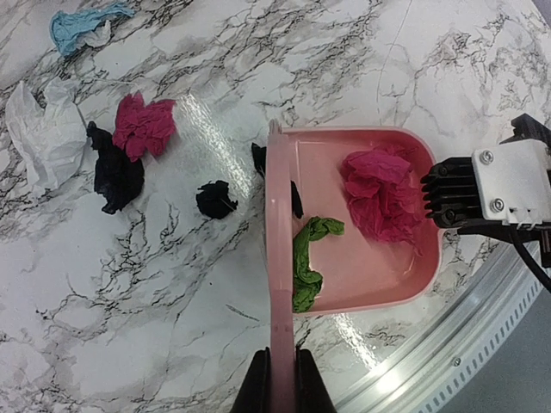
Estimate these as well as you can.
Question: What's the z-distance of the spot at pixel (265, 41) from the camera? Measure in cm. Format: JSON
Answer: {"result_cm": 22.3}

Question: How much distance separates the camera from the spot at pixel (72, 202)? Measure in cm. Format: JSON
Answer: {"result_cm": 19.8}

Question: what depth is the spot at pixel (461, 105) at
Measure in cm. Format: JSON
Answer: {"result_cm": 25.3}

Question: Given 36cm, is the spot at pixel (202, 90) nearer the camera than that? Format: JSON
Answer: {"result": true}

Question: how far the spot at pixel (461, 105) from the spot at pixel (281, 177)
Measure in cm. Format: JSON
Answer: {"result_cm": 25.6}

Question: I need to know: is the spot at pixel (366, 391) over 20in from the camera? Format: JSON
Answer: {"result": false}

